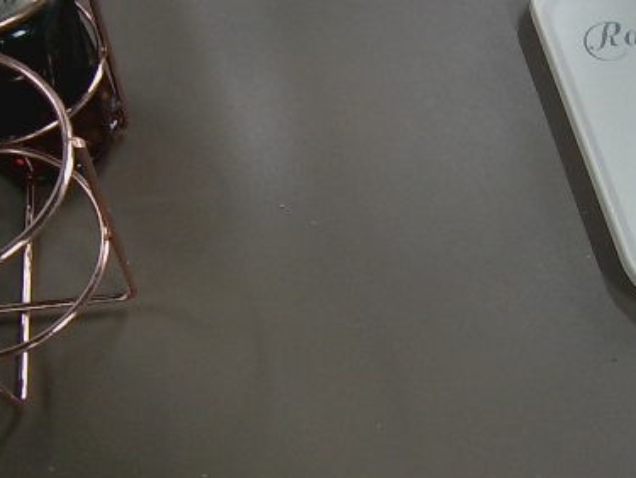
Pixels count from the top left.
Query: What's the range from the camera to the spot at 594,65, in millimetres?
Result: 428
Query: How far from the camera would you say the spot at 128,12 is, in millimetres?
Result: 423
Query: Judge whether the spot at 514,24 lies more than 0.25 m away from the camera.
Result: Yes.
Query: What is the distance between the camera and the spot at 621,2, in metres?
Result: 0.452
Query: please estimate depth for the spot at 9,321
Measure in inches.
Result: 13.4
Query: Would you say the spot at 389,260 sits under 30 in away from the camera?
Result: Yes.
